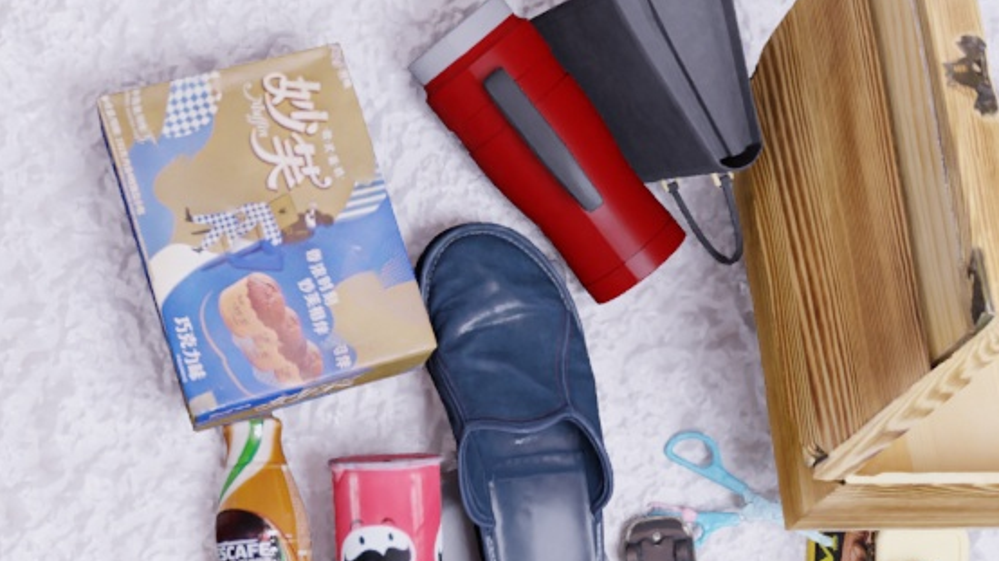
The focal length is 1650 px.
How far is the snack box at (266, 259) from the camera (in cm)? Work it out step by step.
Edges: (217, 70), (318, 396)
Actual size parallel to the image plane ≈ 21.1 cm
Size in pixels = √((318 - 217)² + (396 - 70)²) = 341 px
Distance from the camera = focal length × actual size / size in pixels = 1650 × 21.1 / 341 = 102.1 cm
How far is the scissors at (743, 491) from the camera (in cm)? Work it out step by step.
Edges: (689, 429), (830, 549)
Actual size parallel to the image plane ≈ 12.8 cm
Size in pixels = √((830 - 689)² + (549 - 429)²) = 185 px
Distance from the camera = focal length × actual size / size in pixels = 1650 × 12.8 / 185 = 114.2 cm
